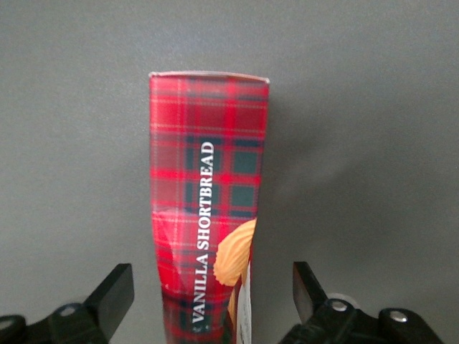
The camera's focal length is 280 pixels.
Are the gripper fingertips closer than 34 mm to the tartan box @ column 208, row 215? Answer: no
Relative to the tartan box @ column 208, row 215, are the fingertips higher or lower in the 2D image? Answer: lower
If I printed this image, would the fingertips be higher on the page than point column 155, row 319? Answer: yes
